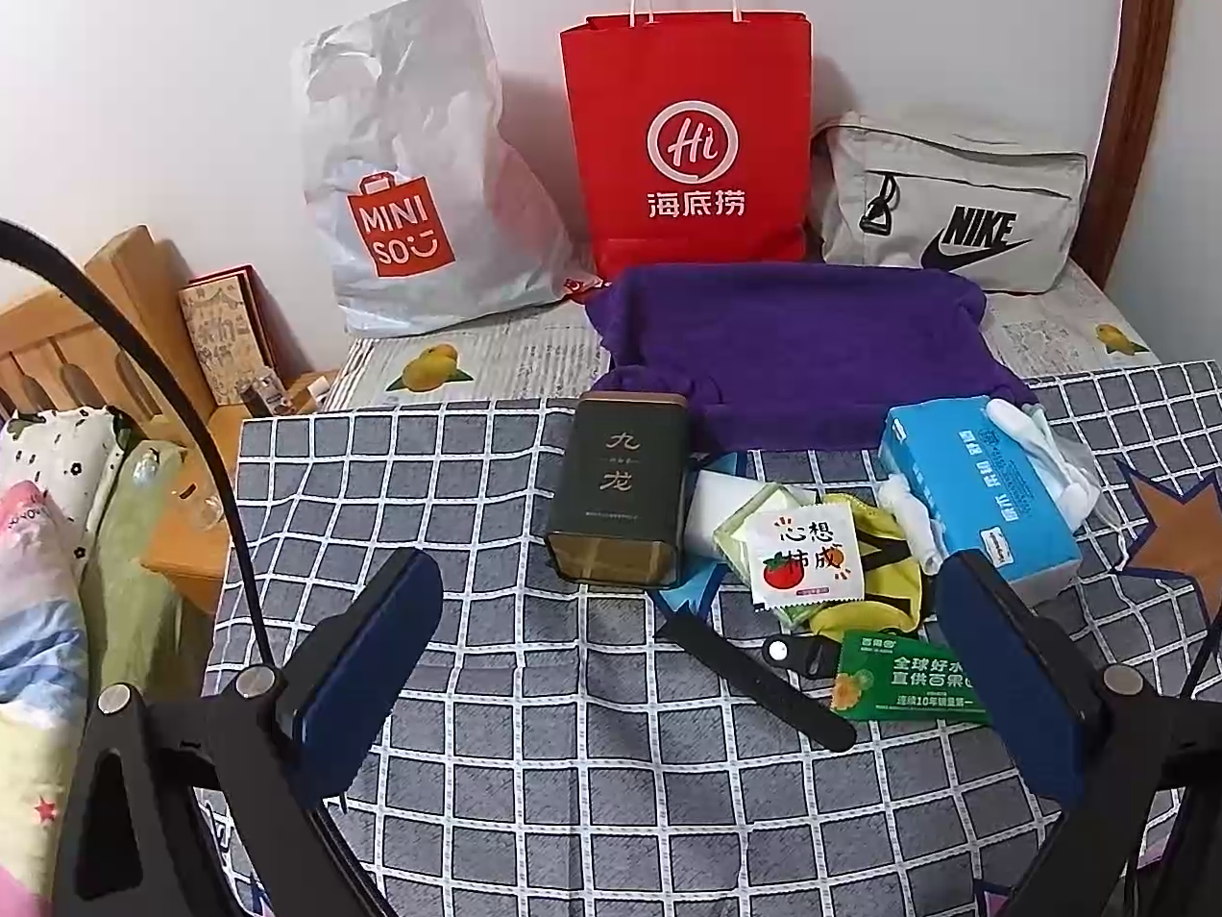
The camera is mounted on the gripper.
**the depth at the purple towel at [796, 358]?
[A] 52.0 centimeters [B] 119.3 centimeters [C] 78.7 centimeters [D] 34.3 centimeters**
[A] 52.0 centimeters

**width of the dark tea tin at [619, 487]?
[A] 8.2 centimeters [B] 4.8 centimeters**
[A] 8.2 centimeters

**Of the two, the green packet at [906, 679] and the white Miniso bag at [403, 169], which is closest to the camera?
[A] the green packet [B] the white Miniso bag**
[A] the green packet

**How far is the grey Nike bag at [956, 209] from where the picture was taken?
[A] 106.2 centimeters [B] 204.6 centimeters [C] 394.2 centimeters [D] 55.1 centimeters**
[D] 55.1 centimeters

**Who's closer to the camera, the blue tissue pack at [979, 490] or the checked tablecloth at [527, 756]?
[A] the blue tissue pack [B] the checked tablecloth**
[B] the checked tablecloth

